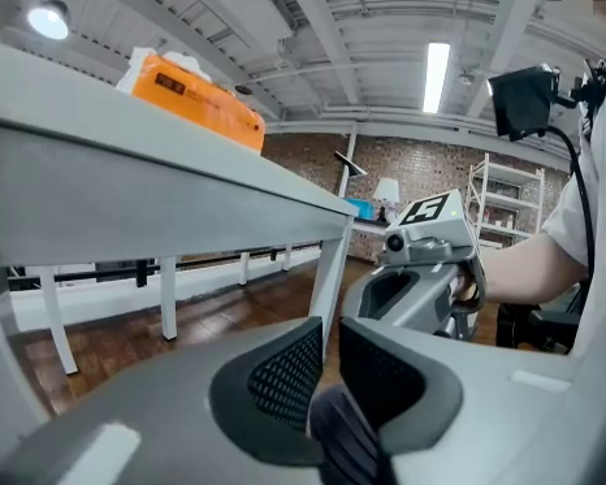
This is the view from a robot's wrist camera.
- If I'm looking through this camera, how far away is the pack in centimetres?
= 15
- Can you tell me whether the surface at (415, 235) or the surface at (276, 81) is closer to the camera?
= surface at (415, 235)
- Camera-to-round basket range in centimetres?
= Not in the image
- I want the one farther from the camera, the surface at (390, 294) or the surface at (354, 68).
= surface at (354, 68)
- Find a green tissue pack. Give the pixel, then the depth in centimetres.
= Can't see any green tissue pack
